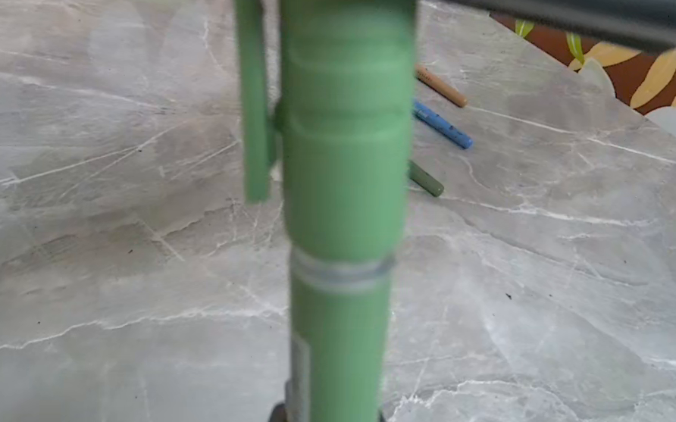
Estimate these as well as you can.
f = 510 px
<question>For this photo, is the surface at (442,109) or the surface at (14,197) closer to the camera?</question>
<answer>surface at (14,197)</answer>
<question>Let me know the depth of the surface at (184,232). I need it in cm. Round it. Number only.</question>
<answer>32</answer>
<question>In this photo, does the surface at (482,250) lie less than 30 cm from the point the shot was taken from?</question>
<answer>no</answer>
